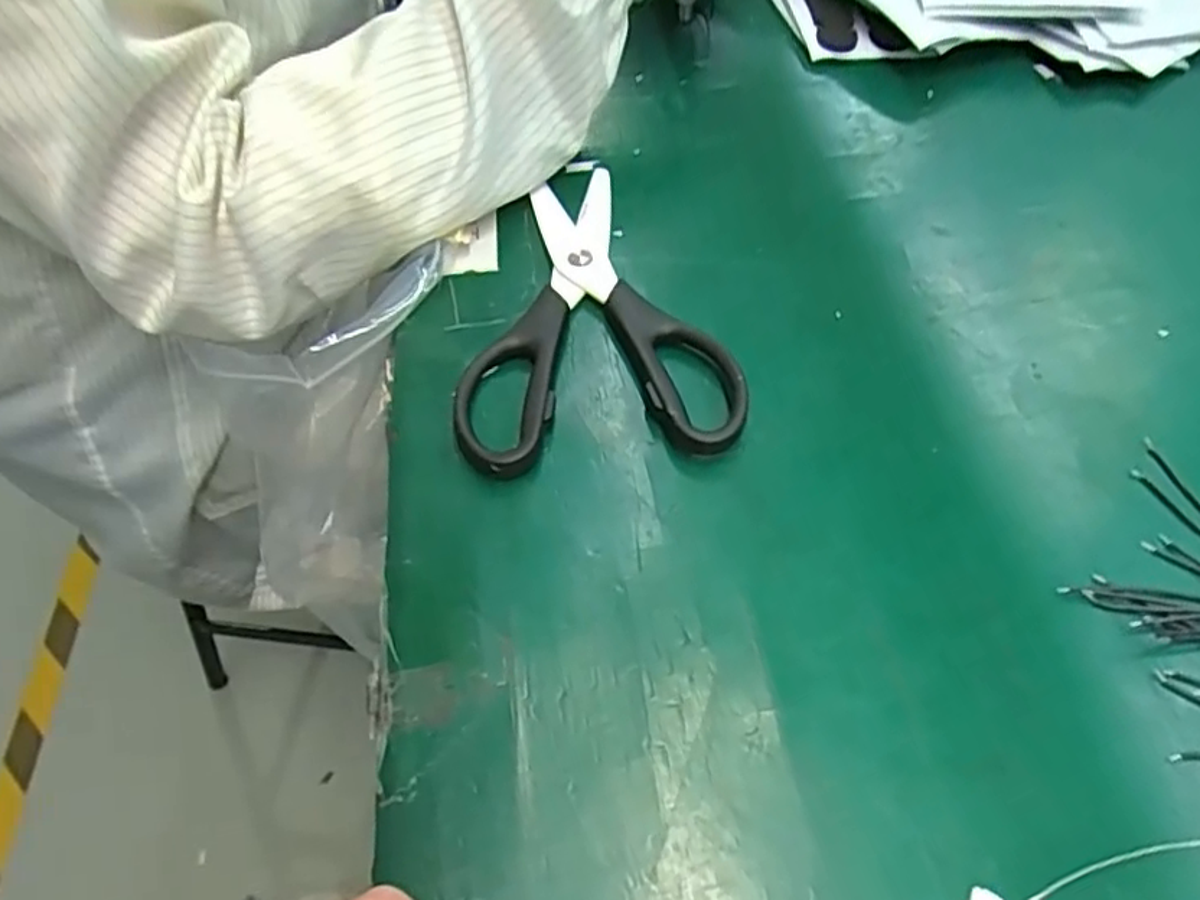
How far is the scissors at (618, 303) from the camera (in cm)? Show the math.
Edges: (530, 193), (530, 470)
Real size across the line of sight ≈ 11.9 cm
Apparent size = 470 - 193 = 277 px
Focal length ≈ 800 px
Depth = focal length * real size / apparent size = 800 * 11.9 / 277 = 34.4 cm
